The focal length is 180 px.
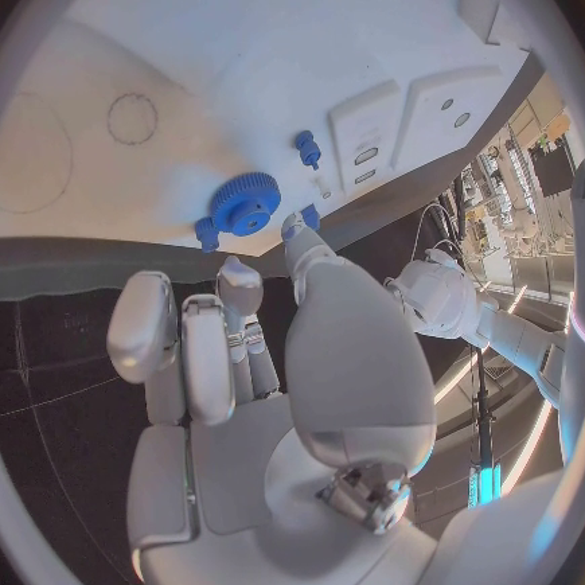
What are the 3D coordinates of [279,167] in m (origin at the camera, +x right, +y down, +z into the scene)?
(-0.010, -0.079, 0.130)

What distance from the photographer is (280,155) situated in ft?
0.387

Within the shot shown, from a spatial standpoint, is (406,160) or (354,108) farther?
(406,160)

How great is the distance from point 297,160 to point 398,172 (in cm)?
16.8

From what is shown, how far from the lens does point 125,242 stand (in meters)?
0.114

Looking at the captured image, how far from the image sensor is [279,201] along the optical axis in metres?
0.150

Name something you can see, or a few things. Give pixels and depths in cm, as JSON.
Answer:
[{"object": "gear", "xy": [245, 206], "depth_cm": 13.0}]

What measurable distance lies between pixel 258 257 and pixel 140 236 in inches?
9.07

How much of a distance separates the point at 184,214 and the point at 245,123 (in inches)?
3.14

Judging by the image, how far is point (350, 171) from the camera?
159 millimetres

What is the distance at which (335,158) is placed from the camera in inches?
5.55

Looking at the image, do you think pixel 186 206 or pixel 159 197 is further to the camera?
pixel 186 206

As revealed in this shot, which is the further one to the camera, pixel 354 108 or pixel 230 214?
pixel 230 214

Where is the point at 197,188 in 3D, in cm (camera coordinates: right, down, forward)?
(-6.7, -5.8, 10.9)

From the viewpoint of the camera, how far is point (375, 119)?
0.100 metres

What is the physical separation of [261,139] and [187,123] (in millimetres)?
47

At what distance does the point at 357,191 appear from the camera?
217 mm

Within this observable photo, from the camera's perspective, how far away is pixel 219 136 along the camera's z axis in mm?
82
